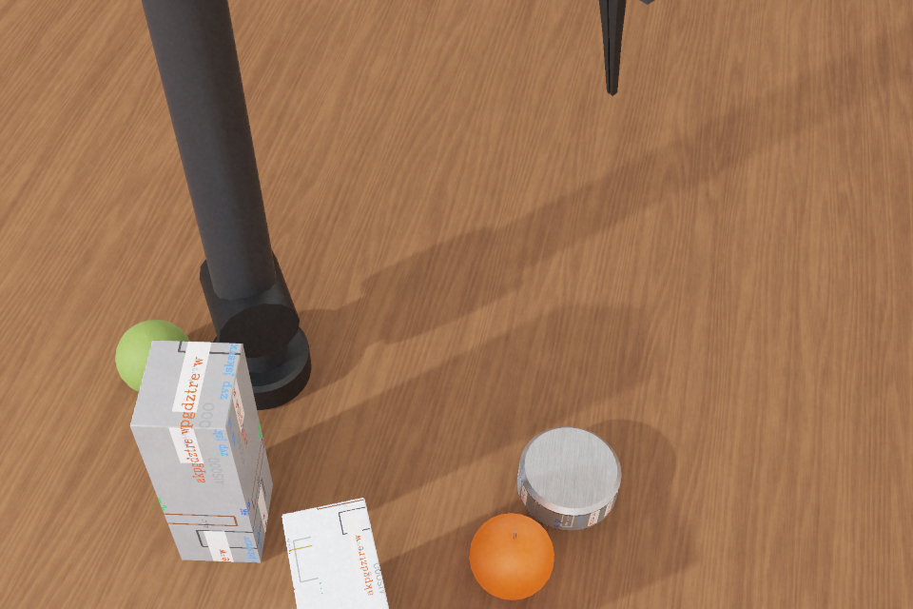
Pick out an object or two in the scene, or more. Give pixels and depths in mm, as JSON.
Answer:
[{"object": "can", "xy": [569, 478], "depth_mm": 878}]

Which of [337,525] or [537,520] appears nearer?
[337,525]

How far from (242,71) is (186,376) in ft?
2.015

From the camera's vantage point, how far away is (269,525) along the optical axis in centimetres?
88.2

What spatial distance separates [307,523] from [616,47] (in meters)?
0.430

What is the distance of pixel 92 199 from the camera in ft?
3.653

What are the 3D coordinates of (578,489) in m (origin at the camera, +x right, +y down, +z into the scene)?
(0.100, 0.151, 0.871)

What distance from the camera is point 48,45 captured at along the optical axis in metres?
1.273

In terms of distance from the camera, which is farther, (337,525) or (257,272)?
(257,272)

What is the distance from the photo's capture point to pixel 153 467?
0.748 metres

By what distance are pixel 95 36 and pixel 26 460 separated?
0.591m

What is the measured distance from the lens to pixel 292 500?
89.8 cm

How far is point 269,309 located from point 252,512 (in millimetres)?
161

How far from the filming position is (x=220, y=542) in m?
0.835

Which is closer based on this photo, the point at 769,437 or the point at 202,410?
the point at 202,410

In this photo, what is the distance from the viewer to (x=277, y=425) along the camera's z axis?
0.944 meters

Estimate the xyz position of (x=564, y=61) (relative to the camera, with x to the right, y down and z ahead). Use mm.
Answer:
(129, -291, 1279)

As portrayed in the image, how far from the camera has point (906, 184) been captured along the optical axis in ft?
3.805
